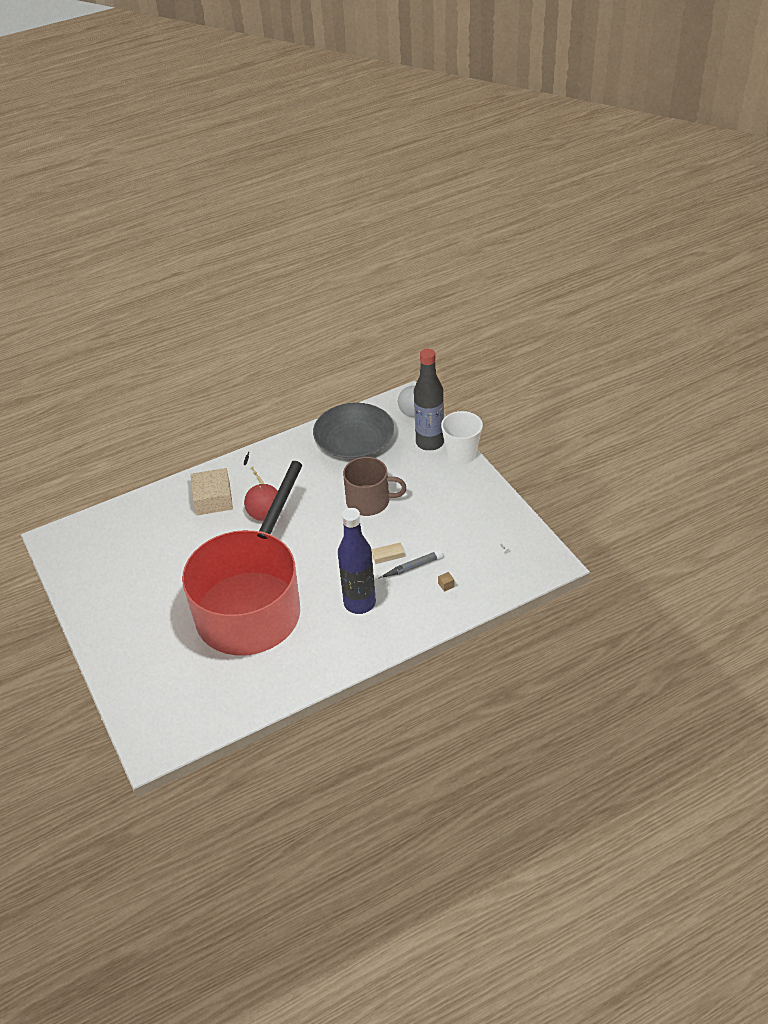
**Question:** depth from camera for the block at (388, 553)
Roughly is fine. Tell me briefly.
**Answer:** Estimated at 7 ft.

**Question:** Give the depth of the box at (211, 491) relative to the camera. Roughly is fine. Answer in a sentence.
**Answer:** The box at (211, 491) sits about 7 ft away.

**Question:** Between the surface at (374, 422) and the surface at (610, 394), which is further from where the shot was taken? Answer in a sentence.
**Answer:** I think the surface at (610, 394).

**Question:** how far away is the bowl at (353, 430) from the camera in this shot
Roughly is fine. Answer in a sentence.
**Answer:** That's 8 ft.

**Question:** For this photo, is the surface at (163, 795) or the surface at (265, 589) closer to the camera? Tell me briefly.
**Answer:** The surface at (265, 589), it seems.

